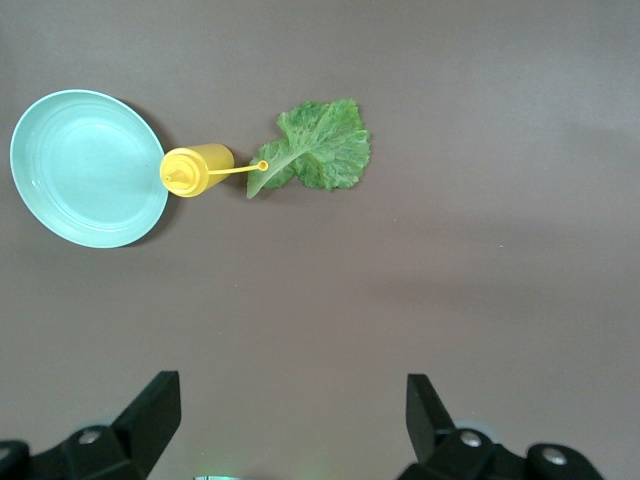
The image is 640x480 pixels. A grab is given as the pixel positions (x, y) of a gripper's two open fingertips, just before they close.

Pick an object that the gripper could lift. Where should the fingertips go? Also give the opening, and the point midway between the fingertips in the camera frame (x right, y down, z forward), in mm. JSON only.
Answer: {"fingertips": [[192, 214], [209, 129]], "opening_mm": 88, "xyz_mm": [-123, -69, 389]}

